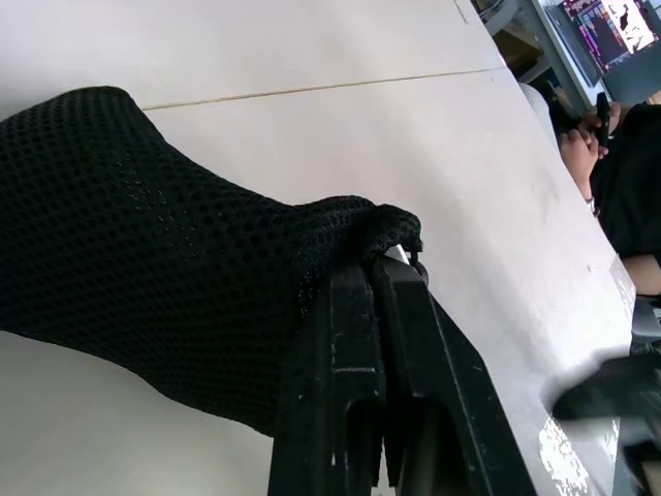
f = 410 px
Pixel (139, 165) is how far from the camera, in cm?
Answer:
10.2
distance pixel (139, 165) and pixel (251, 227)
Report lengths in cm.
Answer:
3.7
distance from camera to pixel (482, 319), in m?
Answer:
0.282
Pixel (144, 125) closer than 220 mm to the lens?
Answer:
Yep.
